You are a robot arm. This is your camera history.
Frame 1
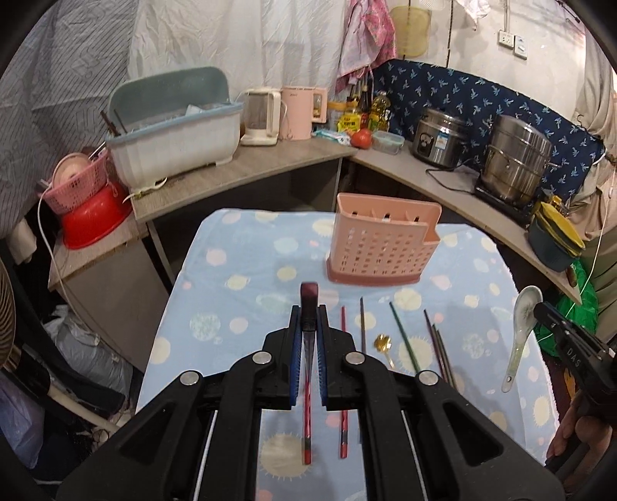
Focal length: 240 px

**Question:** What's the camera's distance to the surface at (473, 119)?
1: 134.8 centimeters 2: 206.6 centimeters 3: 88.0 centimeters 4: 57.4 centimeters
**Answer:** 3

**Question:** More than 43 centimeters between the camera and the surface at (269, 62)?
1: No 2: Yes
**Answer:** 2

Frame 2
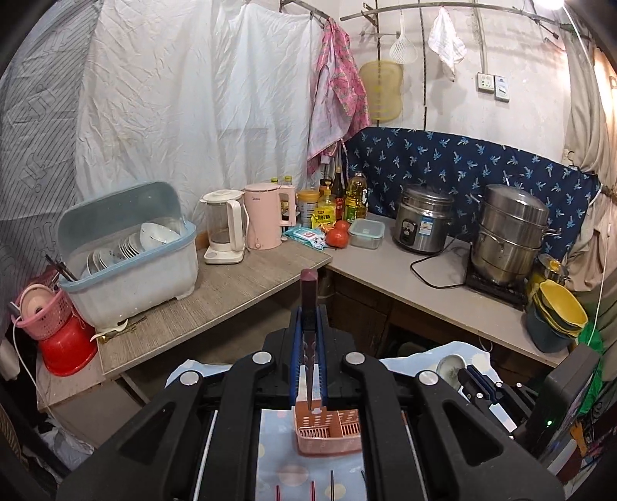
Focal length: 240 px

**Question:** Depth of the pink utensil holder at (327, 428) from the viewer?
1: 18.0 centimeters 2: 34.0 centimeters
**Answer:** 2

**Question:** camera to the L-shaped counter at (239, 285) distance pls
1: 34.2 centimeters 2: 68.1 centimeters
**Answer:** 2

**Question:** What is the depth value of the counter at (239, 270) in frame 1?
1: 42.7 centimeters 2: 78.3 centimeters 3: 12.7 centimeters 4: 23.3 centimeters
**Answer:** 1

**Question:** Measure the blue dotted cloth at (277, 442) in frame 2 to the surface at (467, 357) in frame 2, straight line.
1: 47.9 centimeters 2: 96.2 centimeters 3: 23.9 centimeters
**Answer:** 1

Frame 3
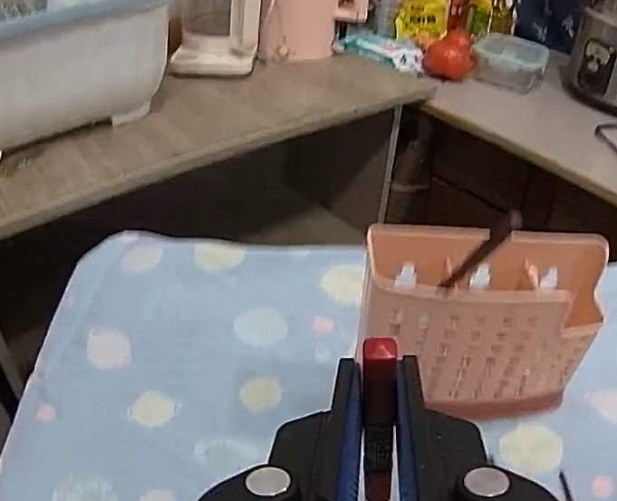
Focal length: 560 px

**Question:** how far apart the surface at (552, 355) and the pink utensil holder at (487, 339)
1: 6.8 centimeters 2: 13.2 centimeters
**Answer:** 1

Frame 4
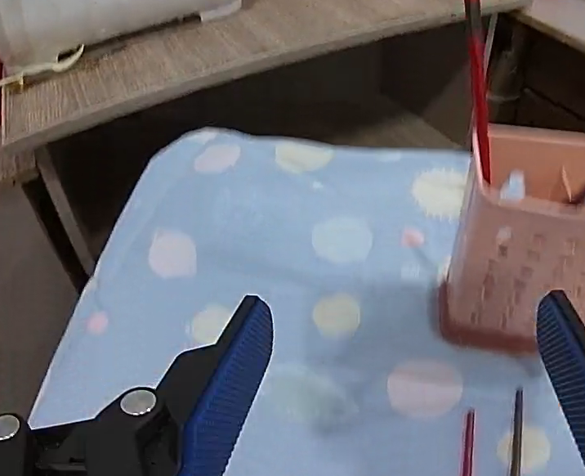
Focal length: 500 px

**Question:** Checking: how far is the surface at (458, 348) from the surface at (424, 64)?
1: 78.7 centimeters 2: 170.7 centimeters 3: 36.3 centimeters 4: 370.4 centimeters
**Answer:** 1

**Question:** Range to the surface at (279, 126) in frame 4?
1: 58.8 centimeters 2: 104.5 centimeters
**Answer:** 2

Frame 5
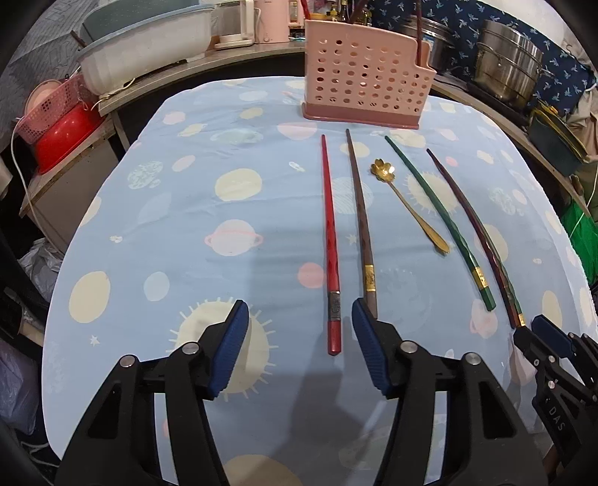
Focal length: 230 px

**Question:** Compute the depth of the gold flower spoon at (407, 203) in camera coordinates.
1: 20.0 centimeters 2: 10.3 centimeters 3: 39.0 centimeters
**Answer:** 1

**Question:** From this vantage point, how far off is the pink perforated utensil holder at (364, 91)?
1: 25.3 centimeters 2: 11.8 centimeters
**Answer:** 1

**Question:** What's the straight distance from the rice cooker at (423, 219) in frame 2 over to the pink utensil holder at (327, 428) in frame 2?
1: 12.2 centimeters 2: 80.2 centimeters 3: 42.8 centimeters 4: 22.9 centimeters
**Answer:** 2

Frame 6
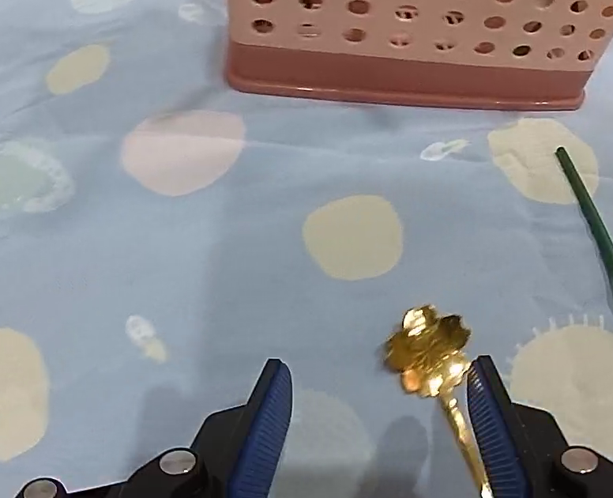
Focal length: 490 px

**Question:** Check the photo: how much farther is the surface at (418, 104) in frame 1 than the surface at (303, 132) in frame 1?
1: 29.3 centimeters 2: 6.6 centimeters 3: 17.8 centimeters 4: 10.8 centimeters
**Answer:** 3

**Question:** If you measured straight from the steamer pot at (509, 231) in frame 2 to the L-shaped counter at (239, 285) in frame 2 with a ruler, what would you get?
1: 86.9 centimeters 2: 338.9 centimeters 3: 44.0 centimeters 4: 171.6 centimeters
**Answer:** 1

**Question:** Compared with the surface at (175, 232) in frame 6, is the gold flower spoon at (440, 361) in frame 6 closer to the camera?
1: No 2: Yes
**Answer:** 2

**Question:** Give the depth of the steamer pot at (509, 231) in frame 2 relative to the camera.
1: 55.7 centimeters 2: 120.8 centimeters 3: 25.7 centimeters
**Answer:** 1

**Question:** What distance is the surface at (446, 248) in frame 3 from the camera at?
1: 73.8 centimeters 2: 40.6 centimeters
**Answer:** 2

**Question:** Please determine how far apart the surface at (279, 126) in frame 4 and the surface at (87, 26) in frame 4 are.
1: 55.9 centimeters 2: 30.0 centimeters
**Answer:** 1

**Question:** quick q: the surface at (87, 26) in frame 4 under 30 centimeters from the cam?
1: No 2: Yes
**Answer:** 1

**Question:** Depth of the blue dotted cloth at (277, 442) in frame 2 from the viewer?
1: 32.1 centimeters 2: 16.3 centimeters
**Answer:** 1

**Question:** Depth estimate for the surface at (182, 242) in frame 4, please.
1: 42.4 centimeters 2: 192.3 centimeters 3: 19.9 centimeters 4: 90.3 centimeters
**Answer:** 1

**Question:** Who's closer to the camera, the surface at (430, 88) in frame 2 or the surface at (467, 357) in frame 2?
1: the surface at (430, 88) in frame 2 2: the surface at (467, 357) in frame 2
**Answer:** 2

